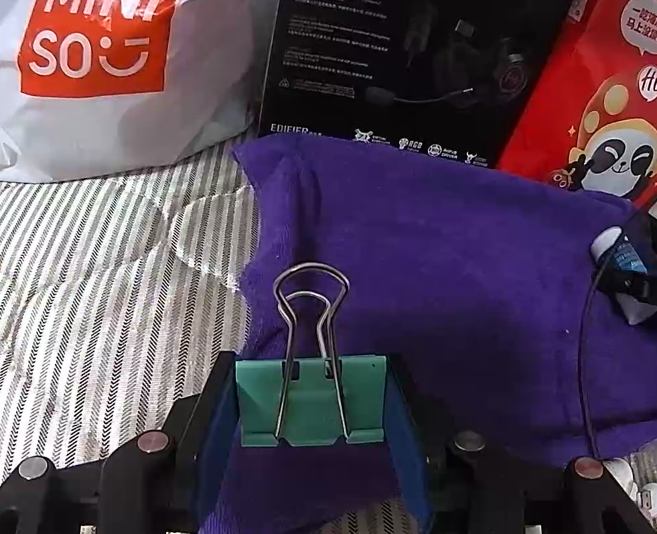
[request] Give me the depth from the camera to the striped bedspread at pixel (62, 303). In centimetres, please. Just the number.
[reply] 18.6
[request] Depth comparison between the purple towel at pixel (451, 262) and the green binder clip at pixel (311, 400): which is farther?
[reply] purple towel
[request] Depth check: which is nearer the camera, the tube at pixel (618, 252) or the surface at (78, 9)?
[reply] surface at (78, 9)
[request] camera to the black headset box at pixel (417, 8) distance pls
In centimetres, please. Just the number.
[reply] 23.1
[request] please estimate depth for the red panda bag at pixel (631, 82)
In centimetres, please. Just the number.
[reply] 25.2
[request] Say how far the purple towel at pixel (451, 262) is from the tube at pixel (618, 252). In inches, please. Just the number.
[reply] 6.3
